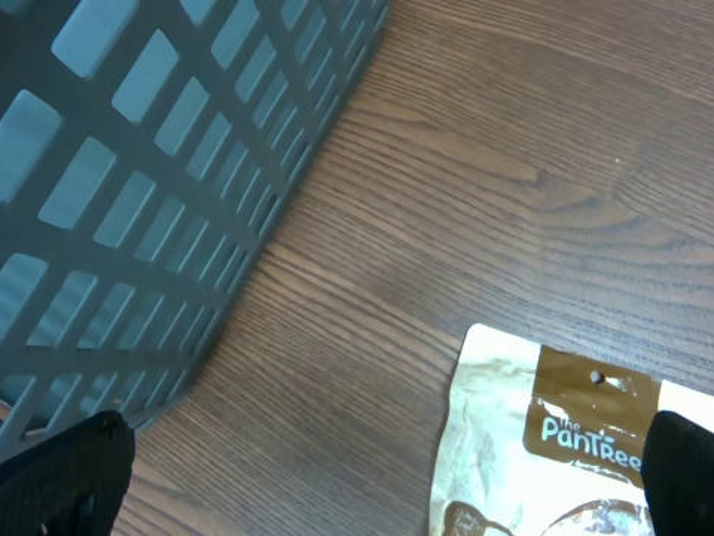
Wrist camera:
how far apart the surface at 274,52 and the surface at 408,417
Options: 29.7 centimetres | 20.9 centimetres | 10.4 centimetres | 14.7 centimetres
20.9 centimetres
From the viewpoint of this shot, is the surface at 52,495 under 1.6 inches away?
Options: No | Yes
No
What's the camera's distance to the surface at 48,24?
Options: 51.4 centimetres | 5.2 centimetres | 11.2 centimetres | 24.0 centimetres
11.2 centimetres
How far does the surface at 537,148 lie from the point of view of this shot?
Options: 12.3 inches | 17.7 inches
12.3 inches
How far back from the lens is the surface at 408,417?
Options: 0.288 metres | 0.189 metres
0.288 metres
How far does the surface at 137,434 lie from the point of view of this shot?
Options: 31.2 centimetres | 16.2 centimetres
31.2 centimetres
